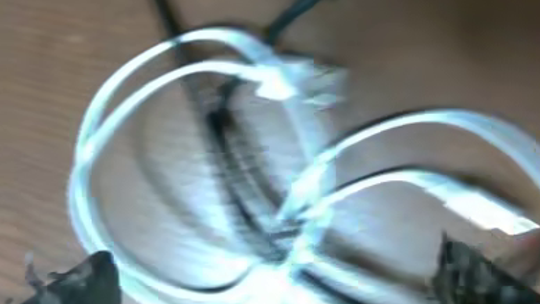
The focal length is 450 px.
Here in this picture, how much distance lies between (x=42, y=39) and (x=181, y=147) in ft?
0.254

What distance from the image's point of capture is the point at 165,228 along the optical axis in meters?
0.195

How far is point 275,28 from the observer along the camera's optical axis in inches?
6.45

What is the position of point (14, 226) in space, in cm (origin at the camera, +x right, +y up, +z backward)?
(-12.4, -3.6, -21.8)

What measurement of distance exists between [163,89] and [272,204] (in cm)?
6.4

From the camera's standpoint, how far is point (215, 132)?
0.179 meters

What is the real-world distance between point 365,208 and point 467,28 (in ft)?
0.238

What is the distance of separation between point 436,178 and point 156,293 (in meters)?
0.131

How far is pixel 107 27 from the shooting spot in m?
0.181

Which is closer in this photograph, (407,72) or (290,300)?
(407,72)

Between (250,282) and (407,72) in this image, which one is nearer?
(407,72)

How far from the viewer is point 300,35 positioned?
16.2cm

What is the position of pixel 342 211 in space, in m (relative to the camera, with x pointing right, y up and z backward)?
(0.028, -0.023, -0.173)

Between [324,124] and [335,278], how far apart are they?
0.062 meters

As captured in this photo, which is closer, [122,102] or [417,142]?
[417,142]

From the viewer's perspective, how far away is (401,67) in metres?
0.156

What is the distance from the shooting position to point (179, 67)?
0.581 feet

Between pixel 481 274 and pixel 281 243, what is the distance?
0.110 meters

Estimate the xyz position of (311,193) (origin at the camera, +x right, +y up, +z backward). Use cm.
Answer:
(1.6, -1.6, -17.5)

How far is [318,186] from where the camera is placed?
0.173 metres

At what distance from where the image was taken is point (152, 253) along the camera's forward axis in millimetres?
200
